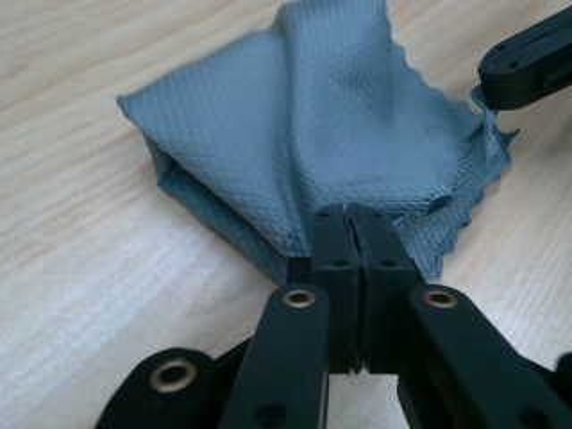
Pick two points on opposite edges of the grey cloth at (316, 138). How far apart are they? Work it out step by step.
Physical size ≈ 10.5 cm
Edge pixels: (226, 47), (441, 265)
Apparent size = √((441 − 226)² + (265 − 47)²) = 306 px
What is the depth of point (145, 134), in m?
0.11
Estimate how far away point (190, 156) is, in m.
0.11
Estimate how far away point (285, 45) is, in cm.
13.8
